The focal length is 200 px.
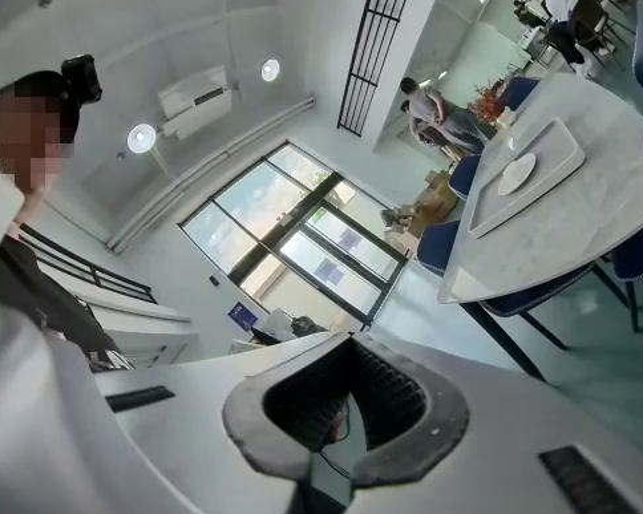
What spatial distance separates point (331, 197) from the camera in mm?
4558

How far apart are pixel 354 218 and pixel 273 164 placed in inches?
96.00

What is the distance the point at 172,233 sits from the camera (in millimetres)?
3747

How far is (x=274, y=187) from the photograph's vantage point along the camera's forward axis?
14.652ft

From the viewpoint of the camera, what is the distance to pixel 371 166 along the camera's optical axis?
458.3 cm

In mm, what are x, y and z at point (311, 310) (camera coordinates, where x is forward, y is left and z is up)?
(3659, 192, -973)

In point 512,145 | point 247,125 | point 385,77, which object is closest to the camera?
point 512,145

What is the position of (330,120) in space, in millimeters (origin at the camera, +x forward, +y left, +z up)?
(5102, -145, 3991)

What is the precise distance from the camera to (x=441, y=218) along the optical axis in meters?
3.13

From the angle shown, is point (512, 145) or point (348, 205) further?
point (348, 205)

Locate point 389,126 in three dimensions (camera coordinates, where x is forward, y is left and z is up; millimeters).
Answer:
(4487, -1748, 3492)

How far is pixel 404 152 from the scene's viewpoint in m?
4.79

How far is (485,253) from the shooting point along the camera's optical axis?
0.41 meters

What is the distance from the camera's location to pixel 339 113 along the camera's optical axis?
469.7cm

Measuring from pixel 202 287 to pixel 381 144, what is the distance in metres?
5.53

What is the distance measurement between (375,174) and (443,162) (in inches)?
78.66

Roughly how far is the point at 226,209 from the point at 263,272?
5.588 ft

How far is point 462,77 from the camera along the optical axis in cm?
335.0

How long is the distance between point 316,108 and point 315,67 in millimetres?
1235

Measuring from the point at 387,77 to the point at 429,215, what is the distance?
10.455 ft

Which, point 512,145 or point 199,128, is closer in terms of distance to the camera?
point 512,145

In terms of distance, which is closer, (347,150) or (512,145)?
(512,145)

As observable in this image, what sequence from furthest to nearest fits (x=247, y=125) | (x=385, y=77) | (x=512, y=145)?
(x=247, y=125), (x=385, y=77), (x=512, y=145)
